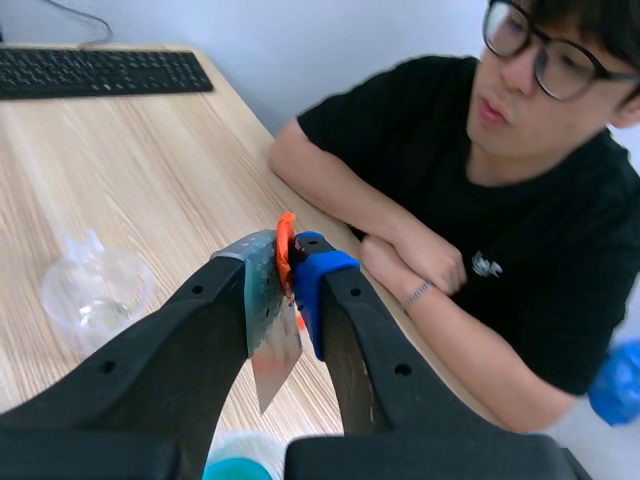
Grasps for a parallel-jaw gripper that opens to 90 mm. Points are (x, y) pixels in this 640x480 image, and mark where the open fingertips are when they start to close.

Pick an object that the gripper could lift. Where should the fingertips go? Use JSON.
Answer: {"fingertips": [[98, 265], [119, 247]]}

